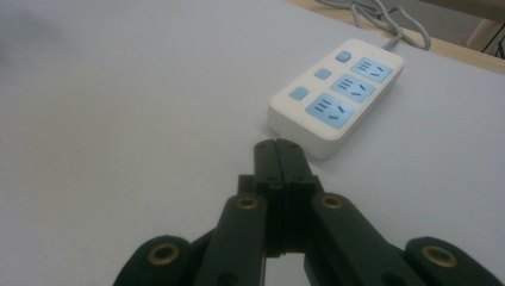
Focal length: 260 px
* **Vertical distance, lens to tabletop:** 183 millimeters
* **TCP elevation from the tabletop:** 91 millimeters
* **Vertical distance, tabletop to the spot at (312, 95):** 30 millimeters
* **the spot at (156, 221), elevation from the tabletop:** 0 millimeters
